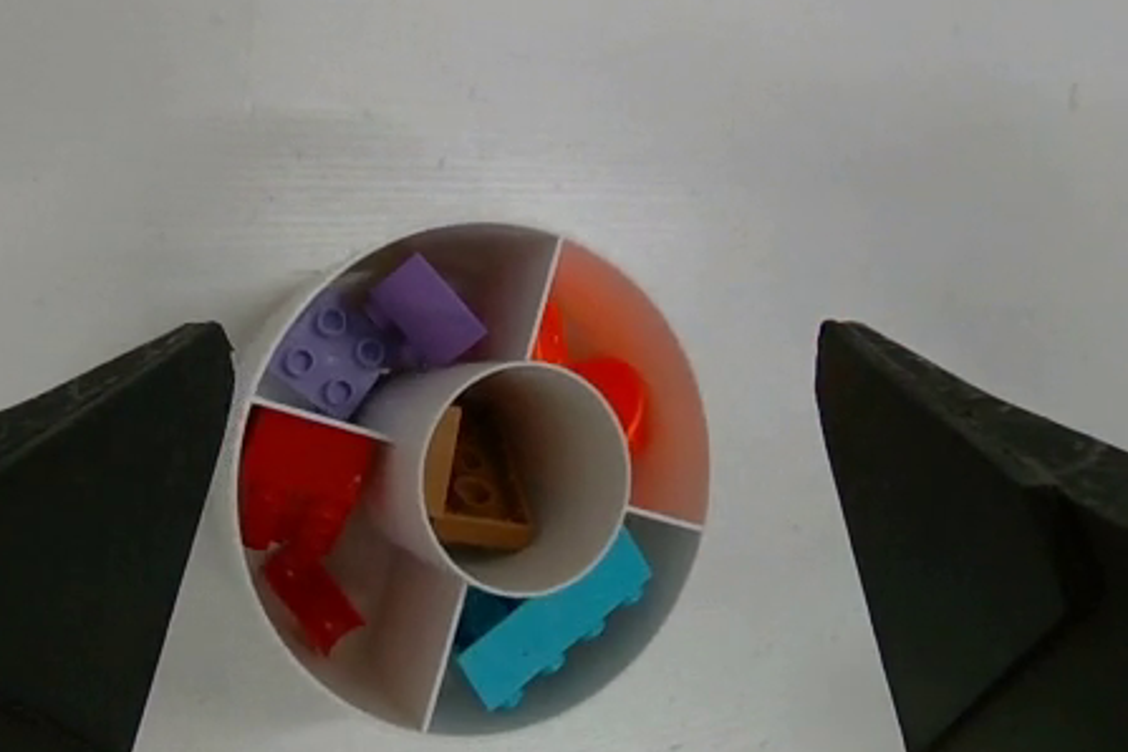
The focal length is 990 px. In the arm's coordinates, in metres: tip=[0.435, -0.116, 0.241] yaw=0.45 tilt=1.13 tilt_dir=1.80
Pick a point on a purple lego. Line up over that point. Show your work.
Purple lego: pixel (415, 304)
Where the gripper would land: (312, 387)
Gap right in the picture ≈ 0.027 m
Gap up in the picture ≈ 0.024 m
Picture right, in the arm's axes = (cos(yaw), sin(yaw)) = (cos(0.45), sin(0.45)) = (0.900, 0.435)
Picture up, in the arm's axes = (-sin(yaw), cos(yaw)) = (-0.435, 0.900)
Move = gap right × picture right + gap up × picture up = 0.027 × (0.900, 0.435) + 0.024 × (-0.435, 0.900) = (0.014, 0.033) m
New position = tip + move = (0.435, -0.116) + (0.014, 0.033) = (0.449, -0.083) m
Distance to move = √(0.014² + 0.033²) = 0.036 m
Lined up to begin with (within 0.02 m)? 0.036 ≥ 0.02, so no
